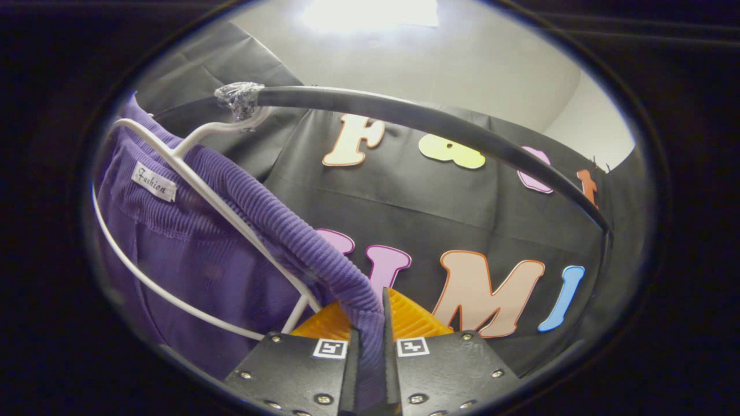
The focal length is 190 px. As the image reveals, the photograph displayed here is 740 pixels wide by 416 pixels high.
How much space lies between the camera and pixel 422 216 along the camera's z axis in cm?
48.6

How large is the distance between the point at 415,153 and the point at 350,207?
0.299 m

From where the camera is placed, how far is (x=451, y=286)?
391 millimetres

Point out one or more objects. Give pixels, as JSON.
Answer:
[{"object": "rail", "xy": [416, 118]}, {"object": "hanger", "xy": [214, 199]}]

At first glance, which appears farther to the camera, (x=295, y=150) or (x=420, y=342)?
(x=295, y=150)

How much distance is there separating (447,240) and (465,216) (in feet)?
0.303

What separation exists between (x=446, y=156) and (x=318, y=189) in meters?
0.449

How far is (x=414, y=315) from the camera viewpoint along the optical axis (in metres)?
0.096

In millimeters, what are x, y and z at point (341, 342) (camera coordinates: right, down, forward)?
(-14, 71, 67)

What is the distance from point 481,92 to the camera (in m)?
0.928

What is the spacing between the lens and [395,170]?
1.868ft

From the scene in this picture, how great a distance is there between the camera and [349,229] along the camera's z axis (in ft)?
1.716

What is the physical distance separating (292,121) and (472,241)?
0.937 meters

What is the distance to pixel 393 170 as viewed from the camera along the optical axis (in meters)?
0.571

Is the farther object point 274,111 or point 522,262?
point 274,111

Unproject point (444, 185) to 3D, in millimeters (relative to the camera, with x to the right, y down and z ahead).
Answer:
(216, -92, 514)

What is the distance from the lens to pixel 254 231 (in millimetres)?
107

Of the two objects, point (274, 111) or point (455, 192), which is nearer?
point (455, 192)
